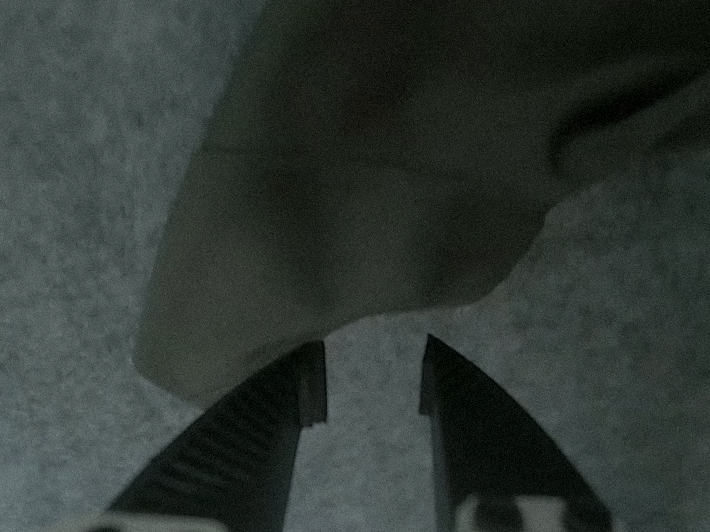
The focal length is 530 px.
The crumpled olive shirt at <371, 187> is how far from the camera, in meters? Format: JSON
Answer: {"value_m": 0.14}
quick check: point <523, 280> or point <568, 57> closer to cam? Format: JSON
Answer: {"value": "point <568, 57>"}
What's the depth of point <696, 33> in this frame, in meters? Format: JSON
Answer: {"value_m": 0.13}
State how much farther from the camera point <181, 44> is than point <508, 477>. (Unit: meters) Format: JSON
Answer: {"value_m": 0.05}
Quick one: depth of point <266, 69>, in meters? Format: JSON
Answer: {"value_m": 0.12}
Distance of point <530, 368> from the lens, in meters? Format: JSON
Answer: {"value_m": 0.18}
